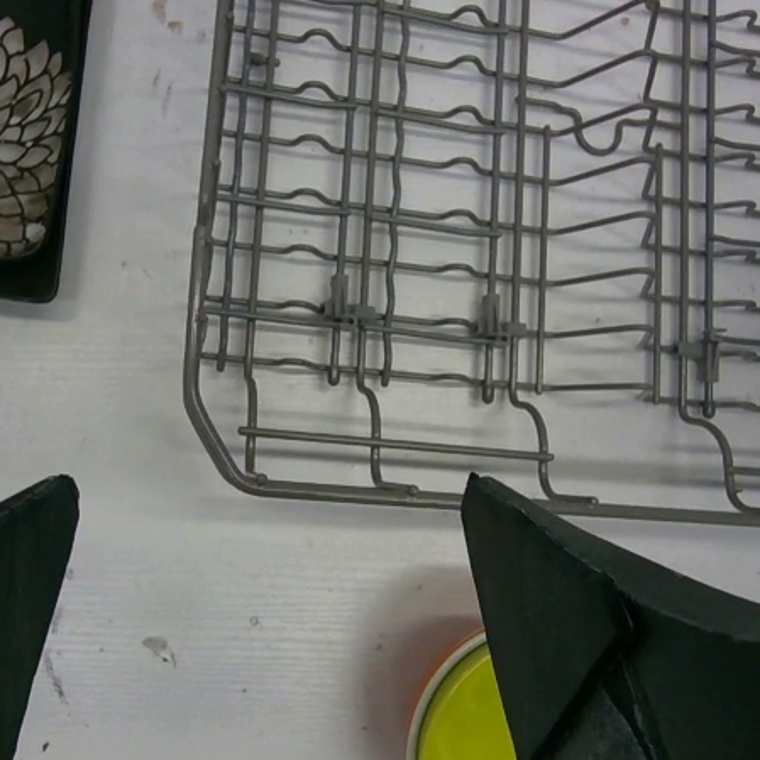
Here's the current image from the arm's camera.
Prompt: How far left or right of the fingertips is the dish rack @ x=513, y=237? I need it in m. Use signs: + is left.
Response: -0.127

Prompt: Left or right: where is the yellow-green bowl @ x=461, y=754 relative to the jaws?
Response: right

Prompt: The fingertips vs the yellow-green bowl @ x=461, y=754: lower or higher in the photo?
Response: higher

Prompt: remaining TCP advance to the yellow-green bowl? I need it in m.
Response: 0.007

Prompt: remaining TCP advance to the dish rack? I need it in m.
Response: 0.230

